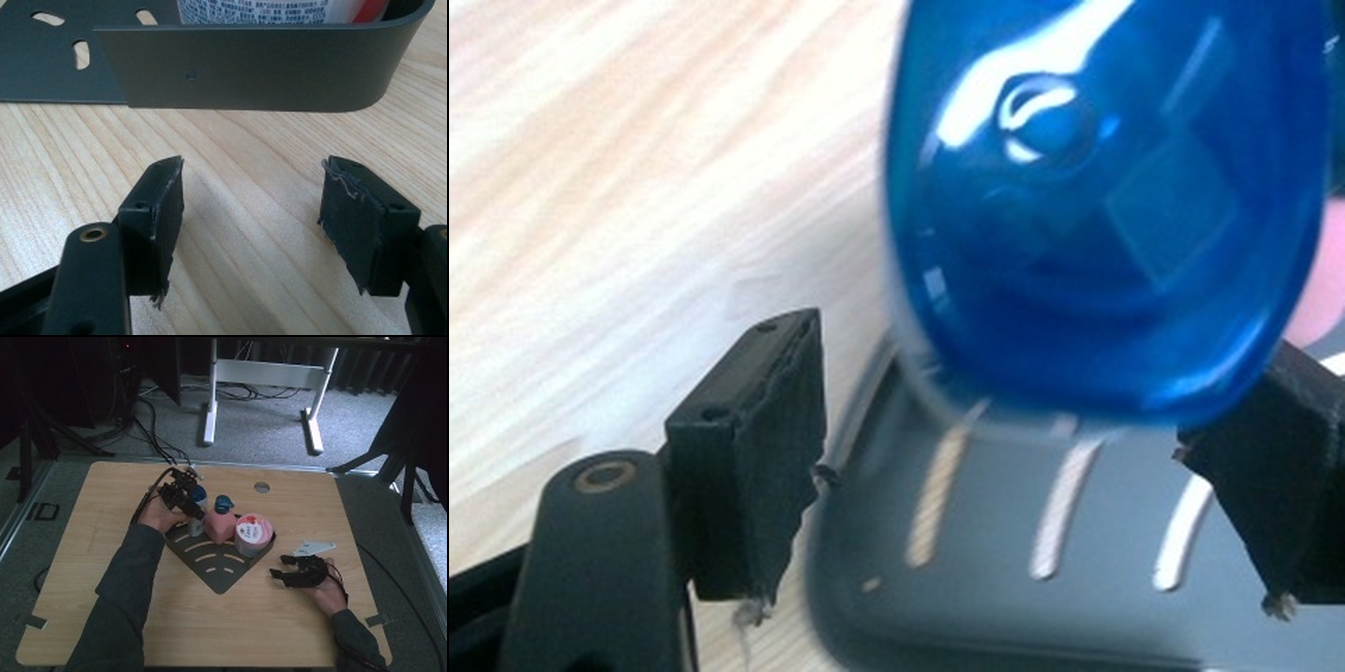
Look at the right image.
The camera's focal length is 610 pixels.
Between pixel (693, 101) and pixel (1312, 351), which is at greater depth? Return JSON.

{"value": "pixel (693, 101)"}

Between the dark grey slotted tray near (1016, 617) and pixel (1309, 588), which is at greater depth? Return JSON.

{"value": "dark grey slotted tray near (1016, 617)"}

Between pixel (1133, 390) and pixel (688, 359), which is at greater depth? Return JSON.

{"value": "pixel (688, 359)"}

